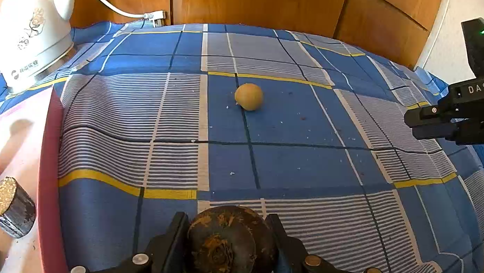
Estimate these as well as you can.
The pink-rimmed white tray and the dark round fruit at (231, 254): which of them is farther from the lens? pink-rimmed white tray
What gripper opening do I need for the small yellow-brown round fruit at (249, 97) in mm? 27
Judging from the image, how far is the blue checked cloth at (296, 145) from the pink-rimmed white tray at (49, 163) in mm? 195
